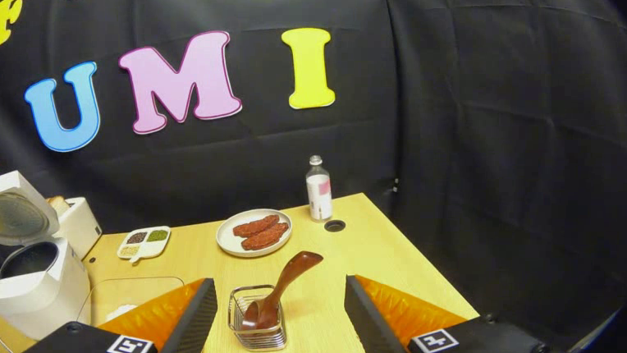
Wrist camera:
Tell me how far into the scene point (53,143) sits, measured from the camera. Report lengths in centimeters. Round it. The camera is 56 cm from point (53,143).
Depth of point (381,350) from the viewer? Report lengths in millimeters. Approximately 81 mm.
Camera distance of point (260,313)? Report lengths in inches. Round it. It's about 12 in away.
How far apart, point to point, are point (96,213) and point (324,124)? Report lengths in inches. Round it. Straight line: 36 in.
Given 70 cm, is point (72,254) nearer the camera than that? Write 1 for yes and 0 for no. 1
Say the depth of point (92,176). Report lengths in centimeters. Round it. I'd estimate 67 cm.
